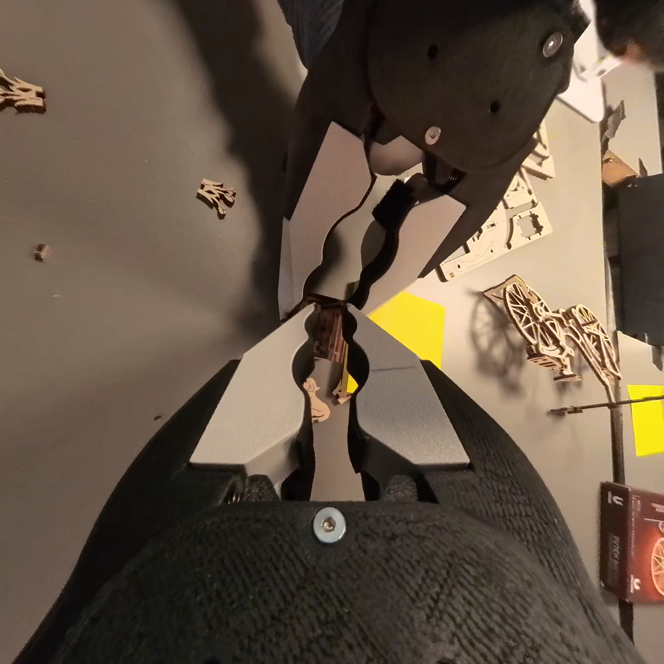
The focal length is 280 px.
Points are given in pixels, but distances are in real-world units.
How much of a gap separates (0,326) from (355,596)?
17.5 cm

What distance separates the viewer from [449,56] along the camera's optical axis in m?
0.091

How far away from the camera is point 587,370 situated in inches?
11.61

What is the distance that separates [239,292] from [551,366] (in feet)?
0.798

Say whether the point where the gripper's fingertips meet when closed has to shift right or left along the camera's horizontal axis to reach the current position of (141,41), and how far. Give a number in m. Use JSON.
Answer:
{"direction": "left", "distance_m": 0.110}

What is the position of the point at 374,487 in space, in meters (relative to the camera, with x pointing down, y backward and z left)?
(0.101, -0.181, -0.028)

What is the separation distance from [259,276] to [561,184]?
0.369 meters

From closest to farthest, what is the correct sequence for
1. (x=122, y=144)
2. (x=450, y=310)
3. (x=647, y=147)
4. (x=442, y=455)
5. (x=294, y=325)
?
(x=442, y=455), (x=294, y=325), (x=122, y=144), (x=450, y=310), (x=647, y=147)

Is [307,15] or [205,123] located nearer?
[307,15]

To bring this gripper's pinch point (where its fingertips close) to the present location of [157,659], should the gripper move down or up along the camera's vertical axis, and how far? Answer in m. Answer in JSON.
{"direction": "down", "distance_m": 0.057}

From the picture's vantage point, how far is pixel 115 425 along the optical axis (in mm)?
134

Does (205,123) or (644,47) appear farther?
(205,123)

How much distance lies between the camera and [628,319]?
375 mm

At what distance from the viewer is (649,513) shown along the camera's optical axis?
0.269m

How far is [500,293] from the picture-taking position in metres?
0.250

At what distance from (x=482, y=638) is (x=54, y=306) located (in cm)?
18.6

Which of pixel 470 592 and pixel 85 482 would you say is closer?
pixel 470 592

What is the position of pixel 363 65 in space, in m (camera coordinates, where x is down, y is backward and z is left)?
(-0.090, -0.094, -0.011)

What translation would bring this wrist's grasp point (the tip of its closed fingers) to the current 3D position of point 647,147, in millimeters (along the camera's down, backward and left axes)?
(-273, -280, -491)

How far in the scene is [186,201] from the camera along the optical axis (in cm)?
16.0

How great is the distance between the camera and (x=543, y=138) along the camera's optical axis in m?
0.309

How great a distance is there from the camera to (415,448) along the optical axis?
0.067 metres

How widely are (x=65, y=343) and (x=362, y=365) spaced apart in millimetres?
140

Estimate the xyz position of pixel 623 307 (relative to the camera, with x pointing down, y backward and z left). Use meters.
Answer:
(-0.033, -0.383, -0.401)

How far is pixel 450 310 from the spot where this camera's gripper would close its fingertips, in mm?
124

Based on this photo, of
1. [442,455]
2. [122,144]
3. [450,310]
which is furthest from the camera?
[450,310]

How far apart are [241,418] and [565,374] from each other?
255 mm
